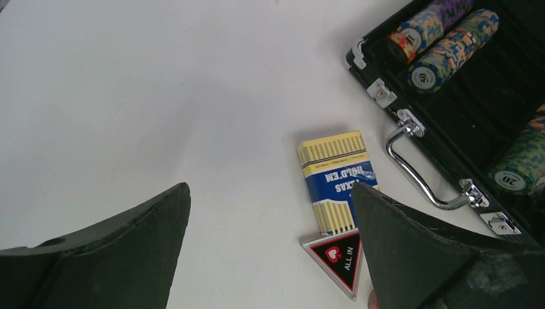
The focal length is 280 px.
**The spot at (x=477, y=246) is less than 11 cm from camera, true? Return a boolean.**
True

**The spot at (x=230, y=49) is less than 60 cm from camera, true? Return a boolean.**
True

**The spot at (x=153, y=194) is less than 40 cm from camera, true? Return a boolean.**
True

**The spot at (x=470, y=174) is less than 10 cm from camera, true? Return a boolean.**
False

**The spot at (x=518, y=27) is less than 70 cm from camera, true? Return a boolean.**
True

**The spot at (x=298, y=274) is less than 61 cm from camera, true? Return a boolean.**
True

